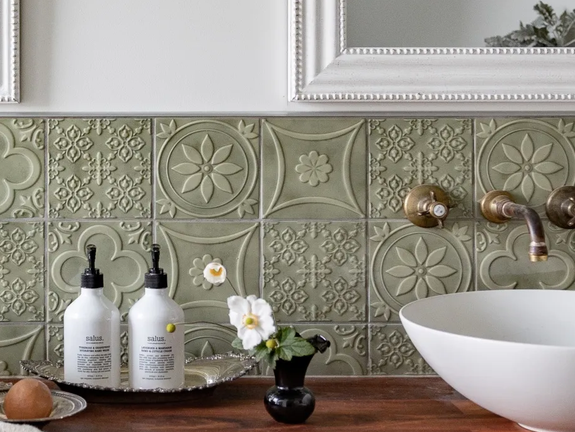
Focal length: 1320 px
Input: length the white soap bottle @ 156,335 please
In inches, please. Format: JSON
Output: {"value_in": 7.6}
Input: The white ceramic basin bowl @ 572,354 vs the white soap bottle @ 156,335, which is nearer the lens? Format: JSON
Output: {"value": "white ceramic basin bowl"}
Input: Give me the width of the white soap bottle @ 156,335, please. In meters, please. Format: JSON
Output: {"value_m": 0.070}
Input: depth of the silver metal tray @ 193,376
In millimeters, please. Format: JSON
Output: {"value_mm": 1808}
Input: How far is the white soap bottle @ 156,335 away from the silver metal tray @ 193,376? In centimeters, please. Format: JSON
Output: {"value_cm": 10.6}
